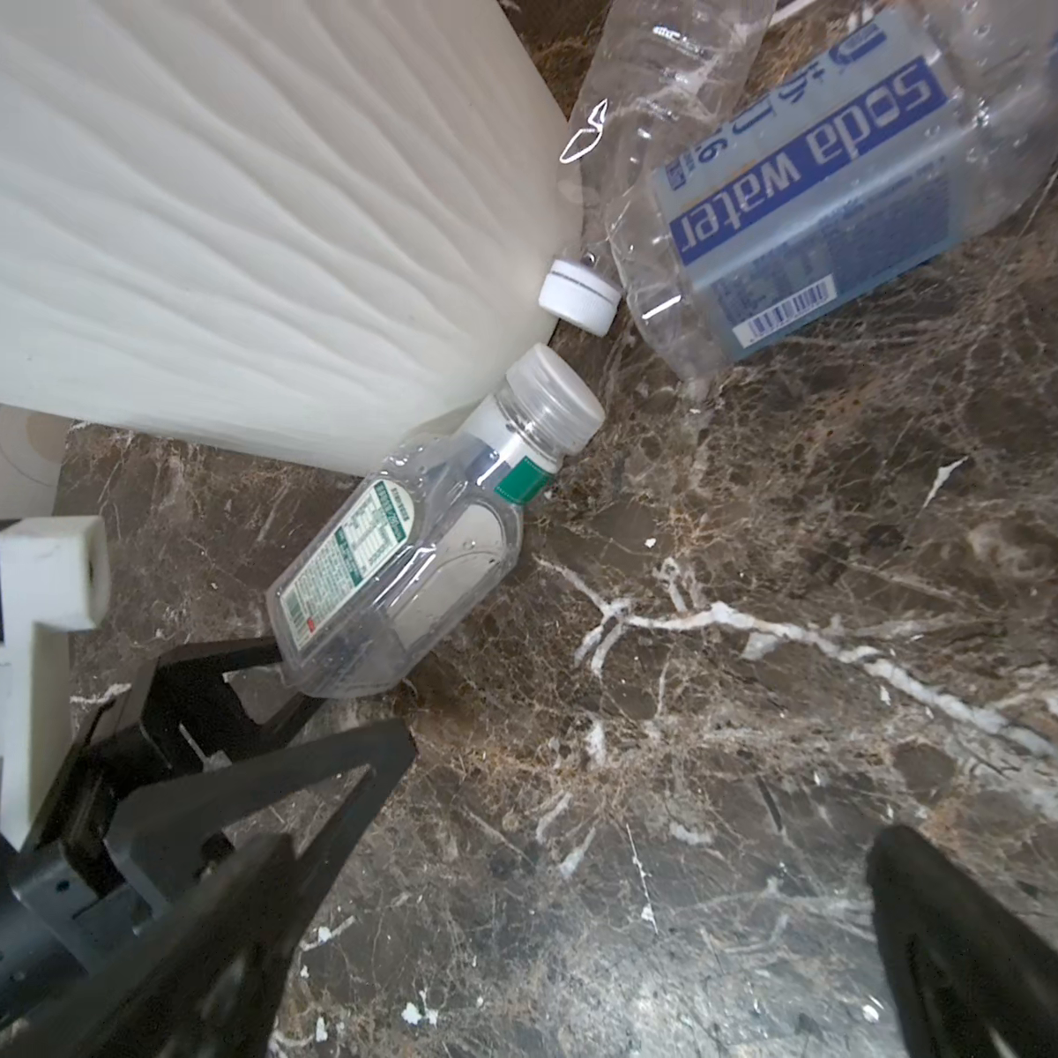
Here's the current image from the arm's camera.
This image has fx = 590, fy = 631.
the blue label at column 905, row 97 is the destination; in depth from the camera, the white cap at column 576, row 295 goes closer
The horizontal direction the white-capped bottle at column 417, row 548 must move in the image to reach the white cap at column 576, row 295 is right.
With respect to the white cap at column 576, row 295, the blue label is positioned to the right in the frame.
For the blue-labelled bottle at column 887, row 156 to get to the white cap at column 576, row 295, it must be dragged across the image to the left.
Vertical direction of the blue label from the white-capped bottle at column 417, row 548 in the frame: up
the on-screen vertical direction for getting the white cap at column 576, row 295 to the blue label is up
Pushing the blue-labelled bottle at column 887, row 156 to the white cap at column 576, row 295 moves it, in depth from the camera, farther
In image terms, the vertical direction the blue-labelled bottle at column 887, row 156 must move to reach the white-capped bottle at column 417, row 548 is down.
